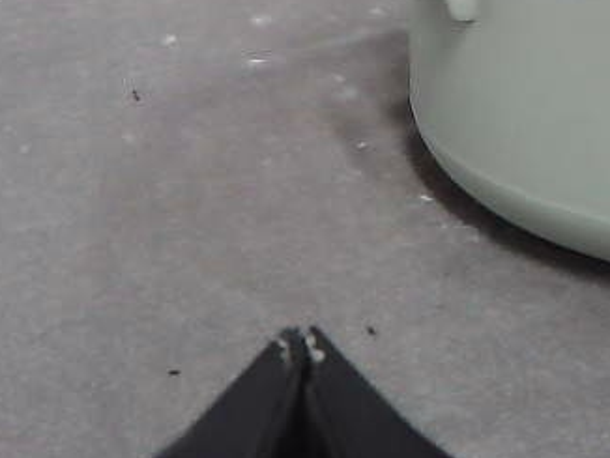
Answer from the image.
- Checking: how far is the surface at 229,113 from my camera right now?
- Approximately 47.2 centimeters.
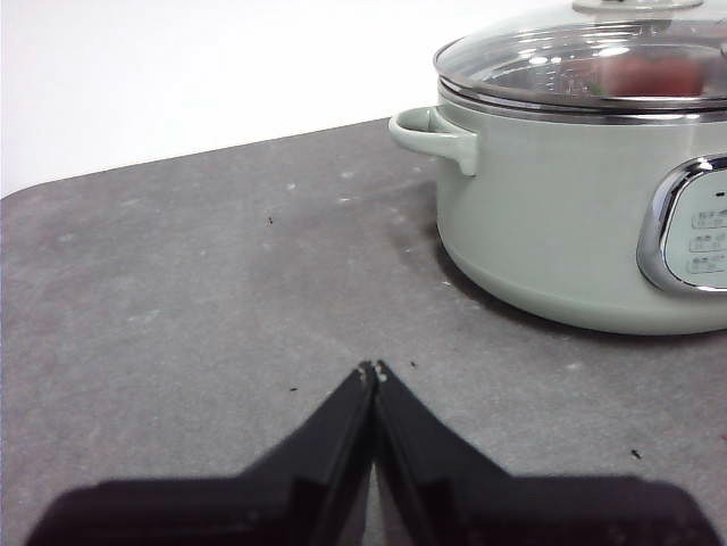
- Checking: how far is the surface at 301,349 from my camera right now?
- Approximately 33.4 centimeters.
